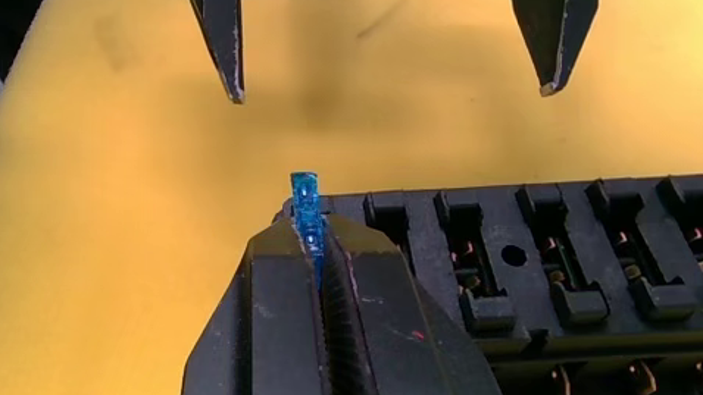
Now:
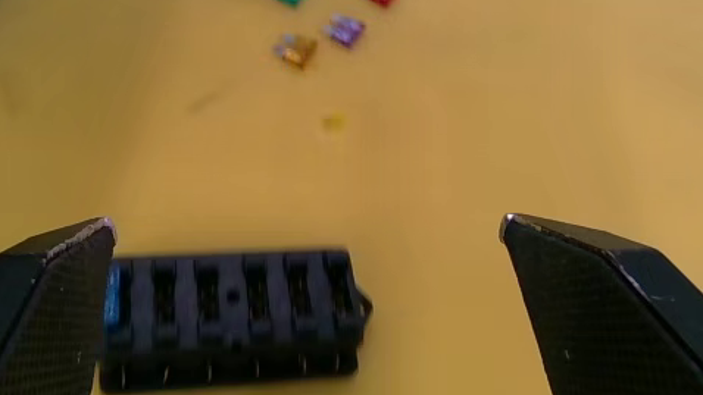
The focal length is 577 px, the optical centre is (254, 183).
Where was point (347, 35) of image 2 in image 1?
out of view
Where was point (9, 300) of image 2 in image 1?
on the gripper
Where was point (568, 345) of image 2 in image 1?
on the gripper
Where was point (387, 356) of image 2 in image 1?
out of view
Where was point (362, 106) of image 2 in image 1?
hidden
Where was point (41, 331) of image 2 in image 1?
on the gripper
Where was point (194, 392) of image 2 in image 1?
out of view
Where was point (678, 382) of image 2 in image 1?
on the gripper
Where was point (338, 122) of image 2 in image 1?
hidden
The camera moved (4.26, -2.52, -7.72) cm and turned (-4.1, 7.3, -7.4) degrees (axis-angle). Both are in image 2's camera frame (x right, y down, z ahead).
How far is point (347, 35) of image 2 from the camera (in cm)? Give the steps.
Same point in image 1: out of view, so can't triangulate
Estimated depth: about 30.4 cm
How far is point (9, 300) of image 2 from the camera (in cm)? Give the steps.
Same point in image 1: it moves with the camera, so can't triangulate
Estimated depth: about 6.8 cm
